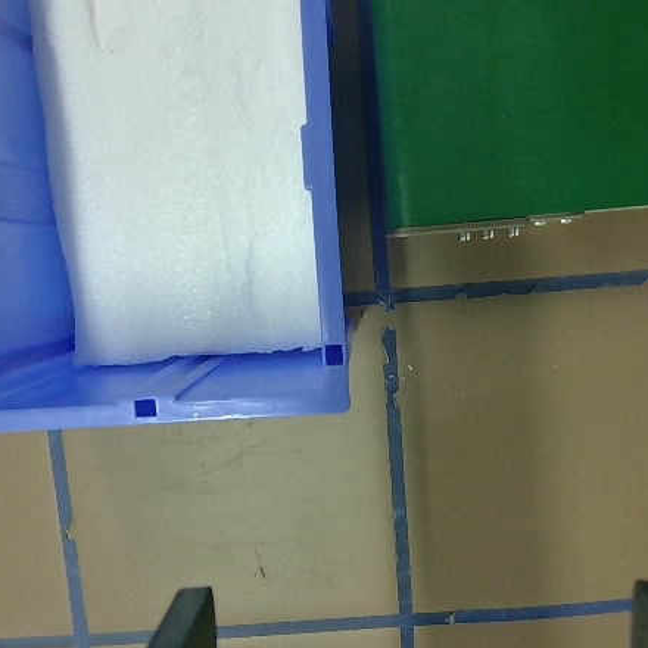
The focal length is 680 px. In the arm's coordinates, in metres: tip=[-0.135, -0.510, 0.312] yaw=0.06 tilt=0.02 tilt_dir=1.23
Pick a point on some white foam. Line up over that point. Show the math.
White foam: pixel (175, 96)
Going straight down, the gripper lands at: (383, 393)
Error right in the picture ≈ -0.119 m
Error up in the picture ≈ 0.188 m
Picture right, in the arm's axes = (cos(yaw), sin(yaw)) = (cos(0.06), sin(0.06)) = (0.998, 0.060)
Picture up, in the arm's axes = (-sin(yaw), cos(yaw)) = (-0.060, 0.998)
Move = error right * picture right + error up * picture up = -0.119 * (0.998, 0.060) + 0.188 * (-0.060, 0.998) = (-0.130, 0.180) m
Target = tip + move = (-0.135, -0.510) + (-0.130, 0.180) = (-0.265, -0.330) m
Length of the move = sqrt((-0.130)^2 + 0.180^2) = 0.222 m
Lined up before moving (within 0.02 m)? 0.222 >= 0.02, so no
